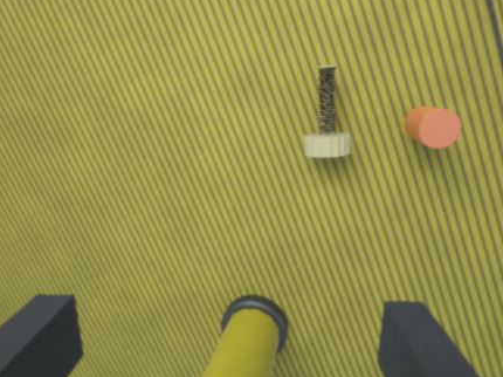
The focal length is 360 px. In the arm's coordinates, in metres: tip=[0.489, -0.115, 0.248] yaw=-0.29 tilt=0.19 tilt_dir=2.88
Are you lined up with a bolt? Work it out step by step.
Bolt: pixel (328, 135)
Going straight down, the gripper lands at: (310, 154)
Error right in the picture: about 0.019 m
Error up in the picture: about 0.025 m
Picture right, in the arm's axes = (cos(yaw), sin(yaw)) = (cos(-0.29), sin(-0.29)) = (0.958, -0.286)
Picture up, in the arm's axes = (-sin(yaw), cos(yaw)) = (0.286, 0.958)
Move = error right * picture right + error up * picture up = 0.019 * (0.958, -0.286) + 0.025 * (0.286, 0.958) = (0.025, 0.019) m
Goal = tip + move = (0.489, -0.115) + (0.025, 0.019) = (0.514, -0.096) m
Length of the move = sqrt(0.025^2 + 0.019^2) = 0.031 m
Lined up (within 0.02 m)? 0.031 >= 0.02, so no
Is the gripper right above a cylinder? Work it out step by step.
Cylinder: pixel (433, 127)
Going straight down, the gripper lands at: (310, 154)
Error right in the picture: about 0.108 m
Error up in the picture: about 0.040 m
Picture right, in the arm's axes = (cos(yaw), sin(yaw)) = (cos(-0.29), sin(-0.29)) = (0.958, -0.286)
Picture up, in the arm's axes = (-sin(yaw), cos(yaw)) = (0.286, 0.958)
Move = error right * picture right + error up * picture up = 0.108 * (0.958, -0.286) + 0.040 * (0.286, 0.958) = (0.115, 0.007) m
Goal = tip + move = (0.489, -0.115) + (0.115, 0.007) = (0.604, -0.108) m
Length of the move = sqrt(0.115^2 + 0.007^2) = 0.115 m
Lined up (within 0.02 m)? 0.115 >= 0.02, so no
